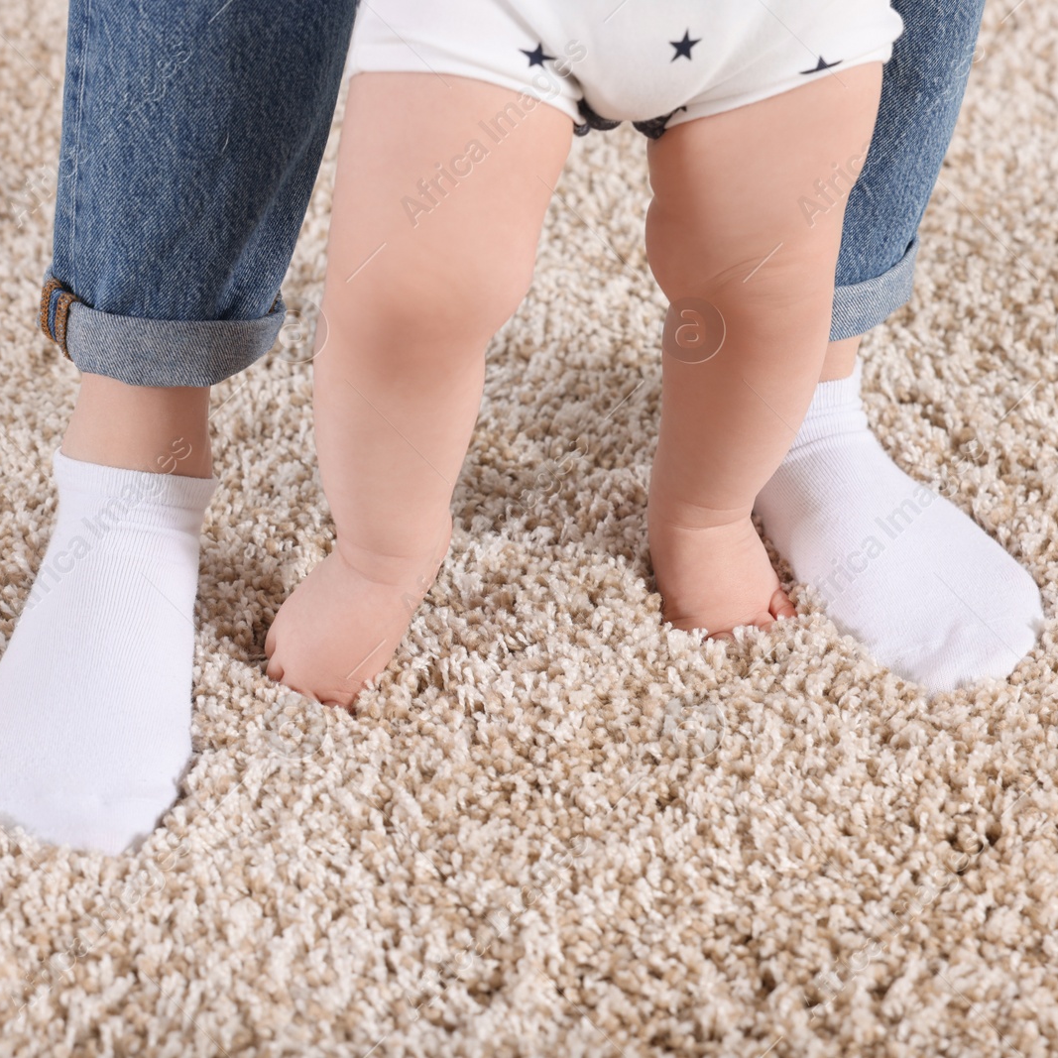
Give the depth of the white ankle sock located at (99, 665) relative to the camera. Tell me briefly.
Its depth is about 33.8 inches.

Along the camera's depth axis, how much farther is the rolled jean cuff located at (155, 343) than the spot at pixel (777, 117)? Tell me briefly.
The gap is 5.5 inches.

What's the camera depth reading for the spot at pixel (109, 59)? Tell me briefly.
Maybe 32.0 inches.

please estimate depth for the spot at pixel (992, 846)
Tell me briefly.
I'd estimate 32.2 inches.

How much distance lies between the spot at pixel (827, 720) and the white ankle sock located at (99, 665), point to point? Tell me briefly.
~14.0 inches

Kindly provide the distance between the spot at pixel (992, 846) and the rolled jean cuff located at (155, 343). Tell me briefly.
Somewhere around 18.4 inches.

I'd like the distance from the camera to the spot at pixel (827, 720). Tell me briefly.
Roughly 34.2 inches from the viewpoint.

